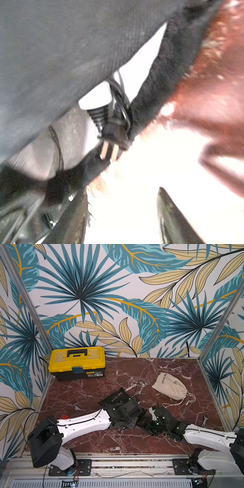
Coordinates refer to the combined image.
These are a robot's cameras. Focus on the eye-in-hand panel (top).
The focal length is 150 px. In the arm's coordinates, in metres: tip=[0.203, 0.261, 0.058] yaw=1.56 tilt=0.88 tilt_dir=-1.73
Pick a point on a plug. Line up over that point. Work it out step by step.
Plug: at (115, 133)
Where the gripper would land: (167, 160)
Offset right in the image ≈ -0.044 m
Offset up in the image ≈ 0.014 m
Image right, in the arm's axes = (cos(yaw), sin(yaw)) = (cos(1.56), sin(1.56)) = (0.011, 1.000)
Image up, in the arm's axes = (-sin(yaw), cos(yaw)) = (-1.000, 0.011)
Move = offset right * image right + offset up * image up = -0.044 * (0.011, 1.000) + 0.014 * (-1.000, 0.011) = (-0.014, -0.044) m
Target = tip + move = (0.203, 0.261) + (-0.014, -0.044) = (0.189, 0.217) m
Distance to move = sqrt((-0.014)^2 + (-0.044)^2) = 0.046 m
Lined up before moving (within 0.02 m)? 0.046 >= 0.02, so no
